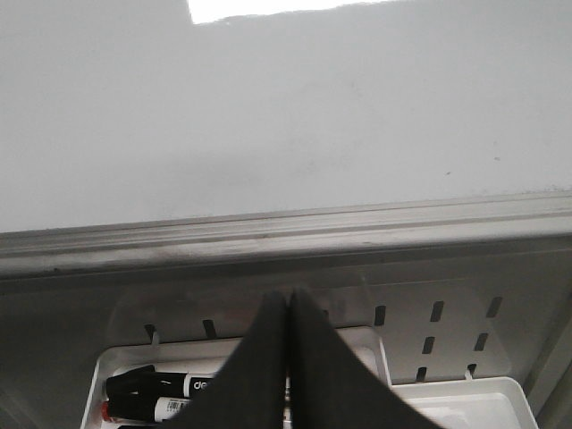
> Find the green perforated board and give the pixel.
not visible
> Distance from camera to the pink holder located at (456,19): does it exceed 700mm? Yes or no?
pink holder not visible
